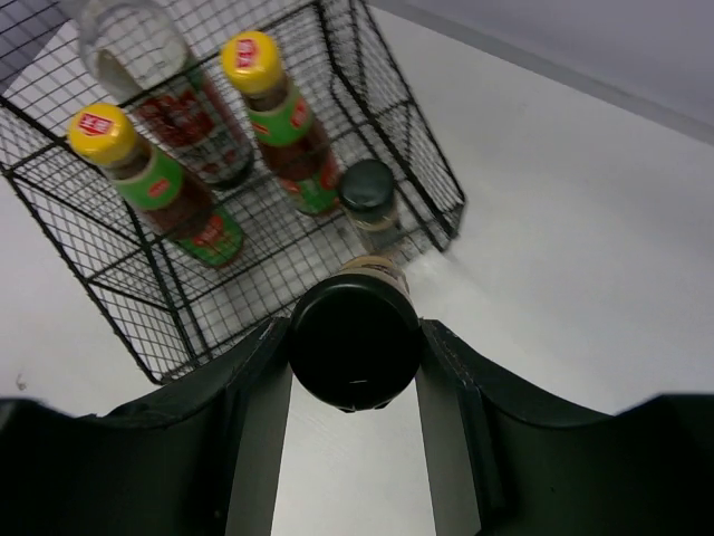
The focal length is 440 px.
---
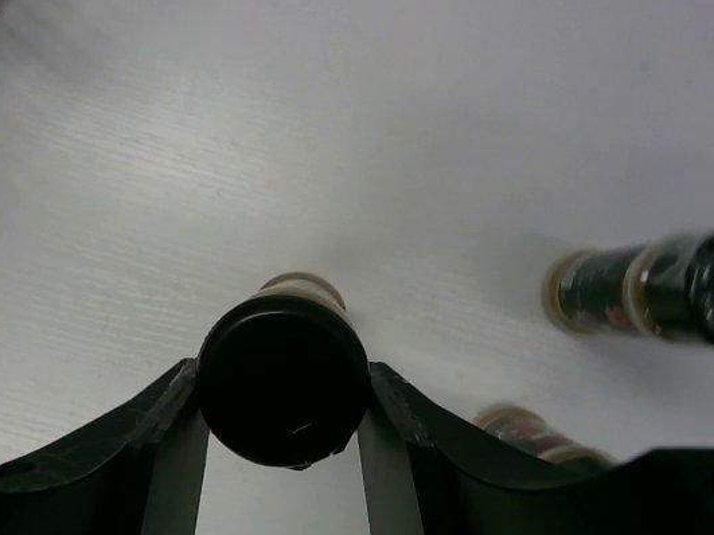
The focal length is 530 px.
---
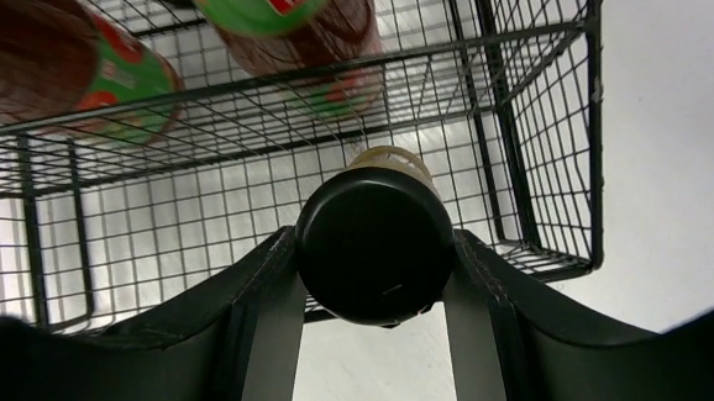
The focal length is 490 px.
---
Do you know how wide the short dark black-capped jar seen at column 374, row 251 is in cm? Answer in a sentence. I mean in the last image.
To fit around the short dark black-capped jar seen at column 374, row 251, the fingers should spread 3.9 centimetres.

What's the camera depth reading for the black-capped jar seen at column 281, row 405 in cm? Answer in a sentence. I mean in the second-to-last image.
Measured from the camera, the black-capped jar seen at column 281, row 405 is 12.1 centimetres away.

